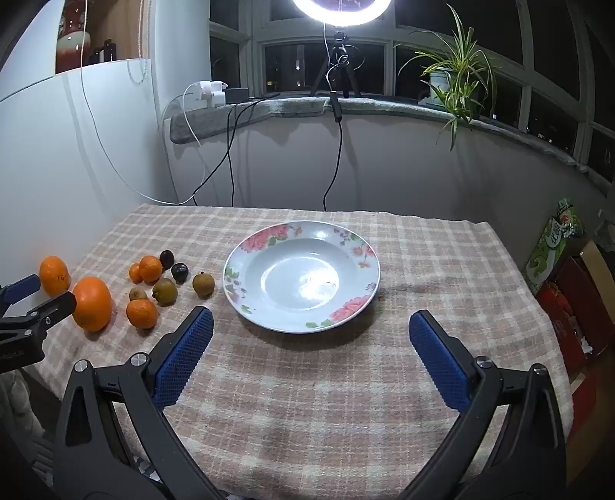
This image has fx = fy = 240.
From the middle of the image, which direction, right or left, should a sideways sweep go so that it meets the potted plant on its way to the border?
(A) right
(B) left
A
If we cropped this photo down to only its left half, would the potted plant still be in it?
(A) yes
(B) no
B
